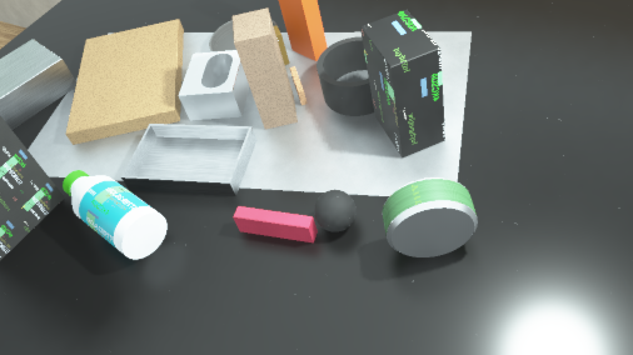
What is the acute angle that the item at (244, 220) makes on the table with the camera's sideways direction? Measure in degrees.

18 degrees

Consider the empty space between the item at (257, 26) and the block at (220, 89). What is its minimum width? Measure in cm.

2.3 cm

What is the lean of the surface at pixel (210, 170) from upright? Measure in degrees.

90 degrees

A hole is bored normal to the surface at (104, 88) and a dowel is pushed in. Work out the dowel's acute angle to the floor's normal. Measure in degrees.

0 degrees

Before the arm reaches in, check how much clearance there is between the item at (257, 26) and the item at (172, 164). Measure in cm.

1.8 cm

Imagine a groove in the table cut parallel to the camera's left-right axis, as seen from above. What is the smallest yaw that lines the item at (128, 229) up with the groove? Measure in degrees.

41 degrees

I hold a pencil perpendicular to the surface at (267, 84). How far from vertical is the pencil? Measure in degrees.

90 degrees

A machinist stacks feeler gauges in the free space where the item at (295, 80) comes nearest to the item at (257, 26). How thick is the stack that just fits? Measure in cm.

0.6 cm

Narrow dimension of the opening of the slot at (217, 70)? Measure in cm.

3.4 cm

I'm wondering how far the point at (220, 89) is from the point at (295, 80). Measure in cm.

9.2 cm

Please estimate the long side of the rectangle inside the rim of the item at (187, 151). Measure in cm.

12.8 cm

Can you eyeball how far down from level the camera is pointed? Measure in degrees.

49 degrees

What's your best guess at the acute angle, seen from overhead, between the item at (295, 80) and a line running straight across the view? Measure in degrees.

76 degrees

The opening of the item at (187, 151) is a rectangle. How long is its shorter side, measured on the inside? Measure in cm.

8.0 cm

